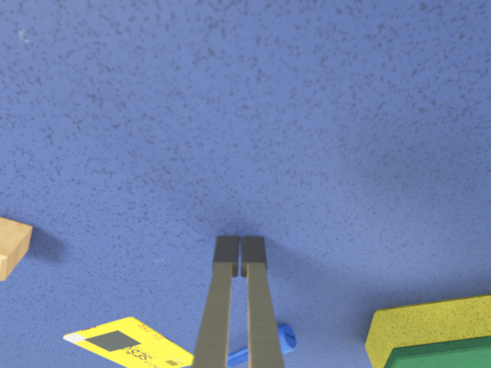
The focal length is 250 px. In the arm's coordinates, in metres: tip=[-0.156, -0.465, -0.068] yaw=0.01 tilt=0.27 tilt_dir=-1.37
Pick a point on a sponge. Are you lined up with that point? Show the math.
Sponge: pixel (432, 334)
Spot straight below the gripper: (240, 239)
Offset right in the picture ≈ 0.110 m
Offset up in the picture ≈ -0.066 m
Picture right, in the arm's axes = (cos(yaw), sin(yaw)) = (cos(0.01), sin(0.01)) = (1.000, 0.010)
Picture up, in the arm's axes = (-sin(yaw), cos(yaw)) = (-0.010, 1.000)
Move = offset right × picture right + offset up × picture up = 0.110 × (1.000, 0.010) + (-0.066) × (-0.010, 1.000) = (0.111, -0.065) m
New position = tip + move = (-0.156, -0.465) + (0.111, -0.065) = (-0.045, -0.530) m
Distance to move = √(0.111² + (-0.065)²) = 0.129 m
Lined up (within 0.02 m)? 0.129 ≥ 0.02, so no
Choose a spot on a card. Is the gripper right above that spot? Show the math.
Card: pixel (131, 345)
Spot straight below the gripper: (240, 239)
Offset right in the picture ≈ -0.073 m
Offset up in the picture ≈ -0.105 m
Picture right, in the arm's axes = (cos(yaw), sin(yaw)) = (cos(0.01), sin(0.01)) = (1.000, 0.010)
Picture up, in the arm's axes = (-sin(yaw), cos(yaw)) = (-0.010, 1.000)
Move = offset right × picture right + offset up × picture up = -0.073 × (1.000, 0.010) + (-0.105) × (-0.010, 1.000) = (-0.072, -0.106) m
New position = tip + move = (-0.156, -0.465) + (-0.072, -0.106) = (-0.228, -0.571) m
Distance to move = √((-0.072)² + (-0.106)²) = 0.128 m
Lined up (within 0.02 m)? 0.128 ≥ 0.02, so no
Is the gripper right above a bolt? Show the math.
Bolt: pixel (285, 343)
Spot straight below the gripper: (240, 239)
Offset right in the picture ≈ 0.028 m
Offset up in the picture ≈ -0.083 m
Picture right, in the arm's axes = (cos(yaw), sin(yaw)) = (cos(0.01), sin(0.01)) = (1.000, 0.010)
Picture up, in the arm's axes = (-sin(yaw), cos(yaw)) = (-0.010, 1.000)
Move = offset right × picture right + offset up × picture up = 0.028 × (1.000, 0.010) + (-0.083) × (-0.010, 1.000) = (0.029, -0.083) m
New position = tip + move = (-0.156, -0.465) + (0.029, -0.083) = (-0.127, -0.548) m
Distance to move = √(0.029² + (-0.083)²) = 0.088 m
Lined up (within 0.02 m)? 0.088 ≥ 0.02, so no
